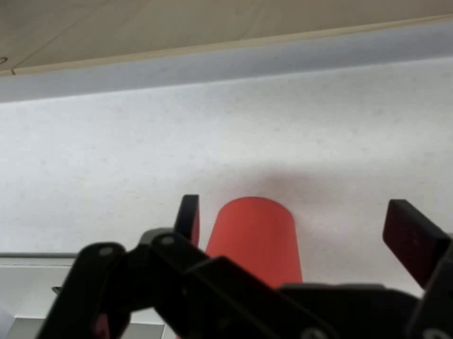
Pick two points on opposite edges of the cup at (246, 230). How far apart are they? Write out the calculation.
Physical size ≈ 6.2 cm
Opposite edges: (217, 216), (299, 257)
Apparent size = √((299 − 217)² + (257 − 216)²) = 92 px
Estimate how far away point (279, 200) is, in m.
0.24
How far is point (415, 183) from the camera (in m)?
0.22
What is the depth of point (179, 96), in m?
0.20
